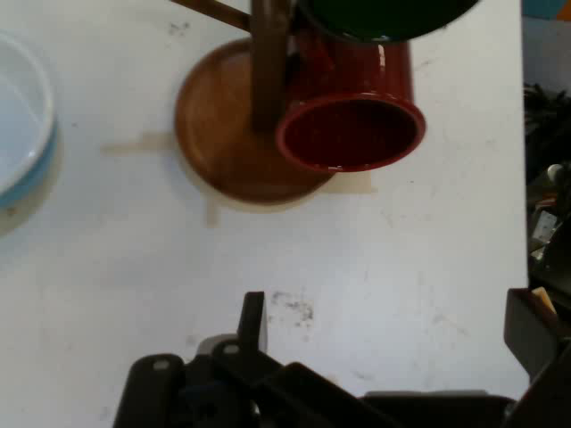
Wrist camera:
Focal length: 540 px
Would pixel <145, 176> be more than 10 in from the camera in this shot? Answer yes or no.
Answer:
yes
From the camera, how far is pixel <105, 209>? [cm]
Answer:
That's 43.9 cm.
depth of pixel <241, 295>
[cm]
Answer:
It's about 42.1 cm away.
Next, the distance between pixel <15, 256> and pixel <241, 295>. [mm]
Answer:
Roughly 180 mm in a straight line.
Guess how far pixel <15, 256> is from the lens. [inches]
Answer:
It's roughly 16.8 in from the lens.
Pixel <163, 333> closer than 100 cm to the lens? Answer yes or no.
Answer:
yes
